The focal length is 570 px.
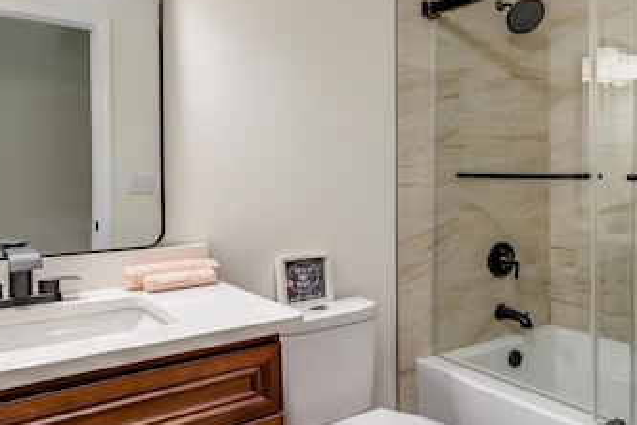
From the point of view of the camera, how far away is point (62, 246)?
1548 mm

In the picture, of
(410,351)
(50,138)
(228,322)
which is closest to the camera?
(228,322)

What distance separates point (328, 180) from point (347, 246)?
252 millimetres

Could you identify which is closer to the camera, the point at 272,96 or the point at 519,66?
the point at 272,96

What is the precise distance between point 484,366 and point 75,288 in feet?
5.04

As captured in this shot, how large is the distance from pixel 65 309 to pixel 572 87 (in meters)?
2.19

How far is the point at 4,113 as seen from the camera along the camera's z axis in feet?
4.82

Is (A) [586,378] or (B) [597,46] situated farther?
(A) [586,378]

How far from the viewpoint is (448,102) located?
7.51 feet

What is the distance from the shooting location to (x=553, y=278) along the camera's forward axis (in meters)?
2.64

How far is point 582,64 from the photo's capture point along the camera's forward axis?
2317mm

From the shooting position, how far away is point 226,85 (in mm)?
1771

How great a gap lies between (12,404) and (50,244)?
24.9 inches

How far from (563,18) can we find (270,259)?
1.66 metres

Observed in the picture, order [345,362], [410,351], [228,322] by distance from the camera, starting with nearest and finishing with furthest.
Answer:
[228,322] < [345,362] < [410,351]

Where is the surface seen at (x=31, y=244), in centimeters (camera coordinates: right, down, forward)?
(-71, 7, 150)

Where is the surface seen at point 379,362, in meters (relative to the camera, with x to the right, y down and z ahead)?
(0.24, 0.56, 2.20)

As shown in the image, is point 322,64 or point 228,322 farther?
point 322,64

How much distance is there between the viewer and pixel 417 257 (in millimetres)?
2266

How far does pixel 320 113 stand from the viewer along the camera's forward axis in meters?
1.97

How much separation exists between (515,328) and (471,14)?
1.37m

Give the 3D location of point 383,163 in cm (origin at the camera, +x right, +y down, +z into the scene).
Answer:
(25, -19, 214)

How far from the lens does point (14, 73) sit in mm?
1478
